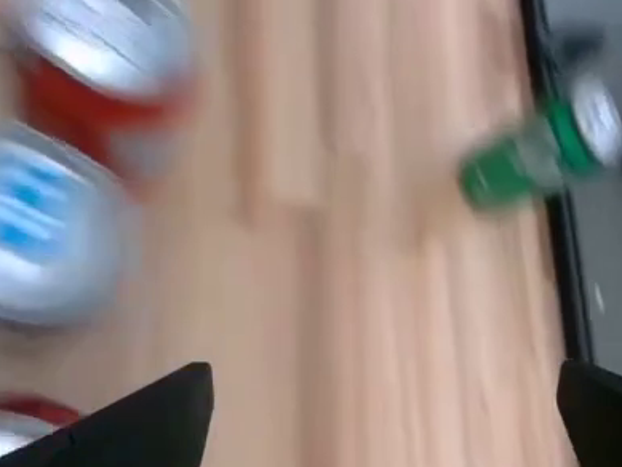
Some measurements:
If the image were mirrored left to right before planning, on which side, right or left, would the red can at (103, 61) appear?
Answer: Right
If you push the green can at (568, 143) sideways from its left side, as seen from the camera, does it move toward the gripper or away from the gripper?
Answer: Away from the gripper
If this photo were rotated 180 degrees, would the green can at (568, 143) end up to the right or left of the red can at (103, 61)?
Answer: Left
